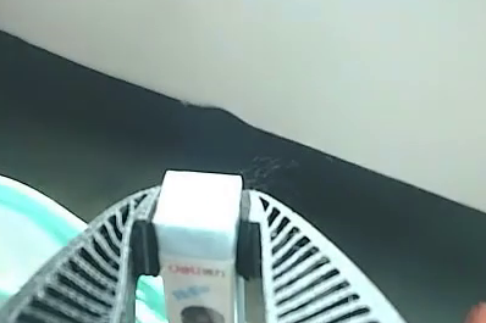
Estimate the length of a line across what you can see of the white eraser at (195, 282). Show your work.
True span ~ 1.7 cm
Edges: (163, 282), (237, 283)
Span in pixels = sqrt((237 - 163)**2 + (283 - 282)**2) = 74 px
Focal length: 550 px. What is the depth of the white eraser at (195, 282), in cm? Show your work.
Depth = focal length * true span / span in pixels = 550 * 1.7 / 74 = 12.6 cm
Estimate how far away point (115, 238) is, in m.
0.112
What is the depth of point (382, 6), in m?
0.460
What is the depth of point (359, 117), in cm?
52.4
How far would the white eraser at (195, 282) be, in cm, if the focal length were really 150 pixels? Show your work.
Depth = focal length * true span / span in pixels = 150 * 1.7 / 74 = 3.4 cm
